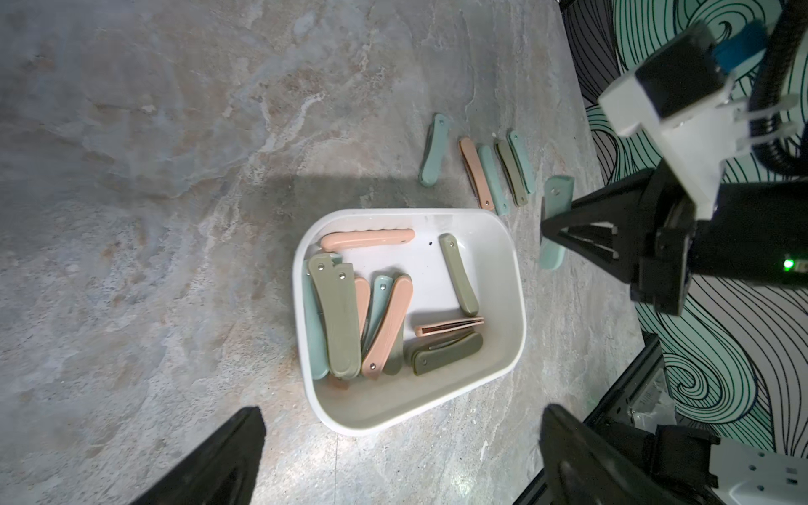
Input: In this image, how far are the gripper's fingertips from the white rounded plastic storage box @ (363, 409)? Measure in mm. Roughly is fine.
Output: The separation between the fingertips and the white rounded plastic storage box measures 157 mm.
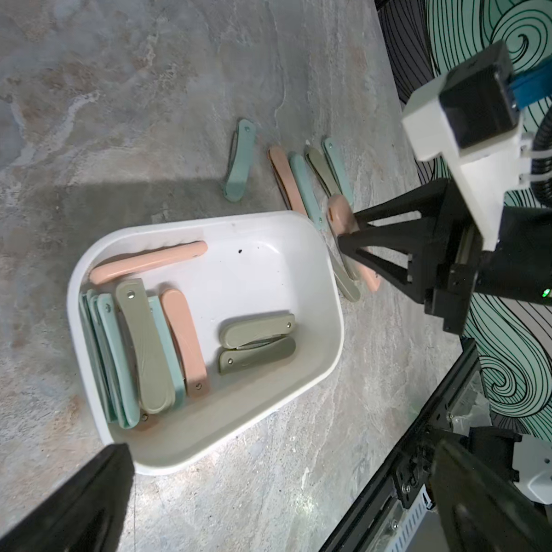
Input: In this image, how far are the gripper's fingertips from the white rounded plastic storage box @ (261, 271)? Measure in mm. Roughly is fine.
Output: The separation between the fingertips and the white rounded plastic storage box measures 270 mm.
